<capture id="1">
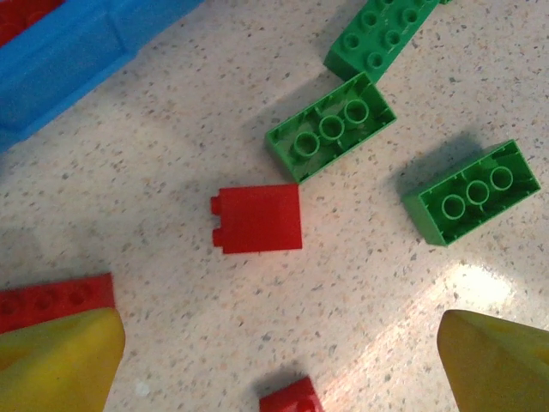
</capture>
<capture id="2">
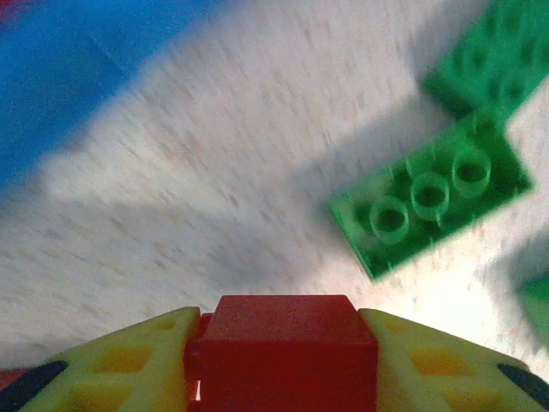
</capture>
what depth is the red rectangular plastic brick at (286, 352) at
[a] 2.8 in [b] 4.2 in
a

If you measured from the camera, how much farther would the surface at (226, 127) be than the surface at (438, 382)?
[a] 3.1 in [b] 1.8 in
a

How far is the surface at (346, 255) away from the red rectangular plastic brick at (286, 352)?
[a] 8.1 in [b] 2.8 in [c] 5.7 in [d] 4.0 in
b

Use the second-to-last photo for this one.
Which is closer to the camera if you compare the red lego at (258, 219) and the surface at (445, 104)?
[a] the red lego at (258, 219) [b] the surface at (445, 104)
a

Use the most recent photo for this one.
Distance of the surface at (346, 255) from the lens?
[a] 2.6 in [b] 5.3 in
b

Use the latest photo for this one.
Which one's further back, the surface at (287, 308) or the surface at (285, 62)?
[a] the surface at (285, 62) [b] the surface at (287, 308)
a

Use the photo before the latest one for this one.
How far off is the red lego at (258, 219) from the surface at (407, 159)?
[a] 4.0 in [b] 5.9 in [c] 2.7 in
a

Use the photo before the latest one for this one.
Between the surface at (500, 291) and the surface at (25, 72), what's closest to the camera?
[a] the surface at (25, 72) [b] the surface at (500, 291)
a

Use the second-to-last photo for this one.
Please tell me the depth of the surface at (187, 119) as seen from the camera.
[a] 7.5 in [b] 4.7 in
a

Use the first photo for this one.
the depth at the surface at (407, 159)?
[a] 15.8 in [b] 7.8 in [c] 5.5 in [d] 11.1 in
b

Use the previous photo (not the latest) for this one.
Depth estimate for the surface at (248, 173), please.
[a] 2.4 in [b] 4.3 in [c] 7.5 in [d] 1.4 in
c

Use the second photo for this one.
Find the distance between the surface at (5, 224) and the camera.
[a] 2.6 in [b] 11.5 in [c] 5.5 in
c

